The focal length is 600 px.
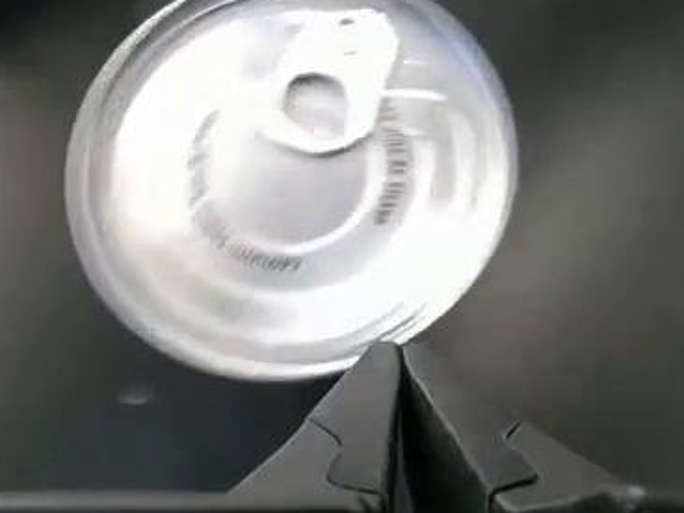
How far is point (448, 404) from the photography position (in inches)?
3.11

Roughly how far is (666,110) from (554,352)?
0.065 metres

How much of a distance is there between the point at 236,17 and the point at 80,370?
89 millimetres

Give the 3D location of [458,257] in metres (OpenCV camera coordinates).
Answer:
(0.026, 0.000, 0.135)

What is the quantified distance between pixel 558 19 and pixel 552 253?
0.060 meters

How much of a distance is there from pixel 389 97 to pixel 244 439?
0.274 feet

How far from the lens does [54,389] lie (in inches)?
5.42

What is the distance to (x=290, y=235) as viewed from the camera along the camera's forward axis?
13.5cm

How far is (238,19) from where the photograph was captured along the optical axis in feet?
0.464

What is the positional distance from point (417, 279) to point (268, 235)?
3.5cm

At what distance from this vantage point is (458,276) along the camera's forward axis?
13.4cm

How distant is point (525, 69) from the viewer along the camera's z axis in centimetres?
14.8

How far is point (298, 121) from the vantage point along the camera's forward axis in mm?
137

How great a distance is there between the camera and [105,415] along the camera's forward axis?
136mm

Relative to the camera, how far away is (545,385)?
0.431 ft

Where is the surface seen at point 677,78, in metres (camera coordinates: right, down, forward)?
(0.082, -0.043, 0.145)

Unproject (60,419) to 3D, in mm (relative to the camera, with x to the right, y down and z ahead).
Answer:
(-64, 37, 136)

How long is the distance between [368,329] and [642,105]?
0.086 meters
